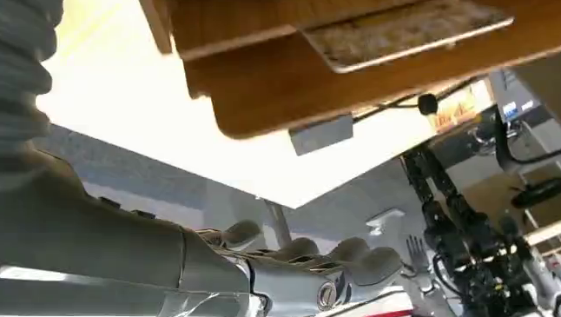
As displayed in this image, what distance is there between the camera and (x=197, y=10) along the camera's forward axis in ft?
0.463

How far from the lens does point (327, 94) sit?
0.481ft

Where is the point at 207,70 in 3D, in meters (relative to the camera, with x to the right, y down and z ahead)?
(-0.031, -0.037, 0.162)

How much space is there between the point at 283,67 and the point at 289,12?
0.027 meters

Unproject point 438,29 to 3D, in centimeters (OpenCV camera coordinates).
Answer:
(4.8, -3.9, 11.1)

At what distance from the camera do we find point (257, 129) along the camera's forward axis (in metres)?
0.145

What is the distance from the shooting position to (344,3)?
132mm

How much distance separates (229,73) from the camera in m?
0.160

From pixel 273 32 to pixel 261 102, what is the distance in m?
0.030

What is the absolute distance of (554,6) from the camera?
0.153m

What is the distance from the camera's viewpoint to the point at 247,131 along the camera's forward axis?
145 mm

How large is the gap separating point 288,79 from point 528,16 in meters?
0.107

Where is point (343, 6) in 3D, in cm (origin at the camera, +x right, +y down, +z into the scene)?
(2.2, -5.4, 13.1)

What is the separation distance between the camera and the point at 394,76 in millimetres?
146

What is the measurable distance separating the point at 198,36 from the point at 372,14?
0.062 metres

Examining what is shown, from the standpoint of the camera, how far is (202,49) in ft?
0.427
